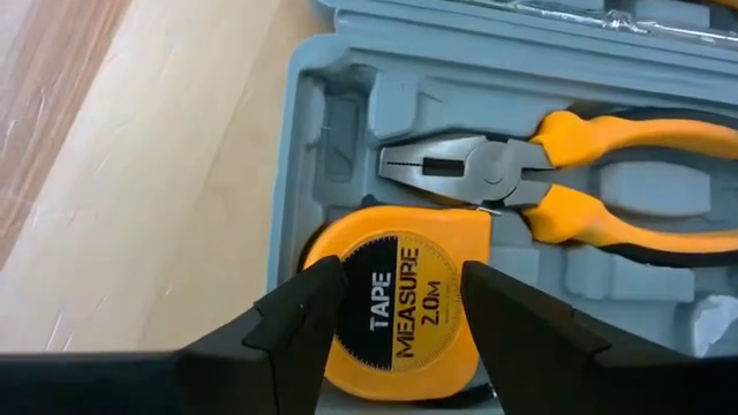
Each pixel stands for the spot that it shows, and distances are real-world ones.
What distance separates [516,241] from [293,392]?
85 mm

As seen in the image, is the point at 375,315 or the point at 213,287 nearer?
the point at 375,315

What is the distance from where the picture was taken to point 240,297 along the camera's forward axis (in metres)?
0.127

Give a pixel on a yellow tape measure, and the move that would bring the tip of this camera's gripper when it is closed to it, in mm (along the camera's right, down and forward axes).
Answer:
(397, 345), offset (-3, 18, -7)

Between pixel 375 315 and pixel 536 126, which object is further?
pixel 536 126

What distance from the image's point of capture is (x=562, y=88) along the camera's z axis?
0.413ft

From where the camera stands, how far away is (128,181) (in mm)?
123

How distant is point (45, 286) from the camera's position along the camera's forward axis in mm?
118

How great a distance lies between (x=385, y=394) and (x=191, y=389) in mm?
77

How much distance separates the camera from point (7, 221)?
0.117m

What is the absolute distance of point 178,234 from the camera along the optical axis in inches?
4.91

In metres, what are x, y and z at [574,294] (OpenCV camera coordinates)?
(0.069, 0.028, 0.126)

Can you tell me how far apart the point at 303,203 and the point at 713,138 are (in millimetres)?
139

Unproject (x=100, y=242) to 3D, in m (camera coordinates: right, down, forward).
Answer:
(-0.089, 0.010, 0.121)

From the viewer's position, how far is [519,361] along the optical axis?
0.248ft

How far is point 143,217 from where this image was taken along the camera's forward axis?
0.123 metres

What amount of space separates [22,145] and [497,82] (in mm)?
155
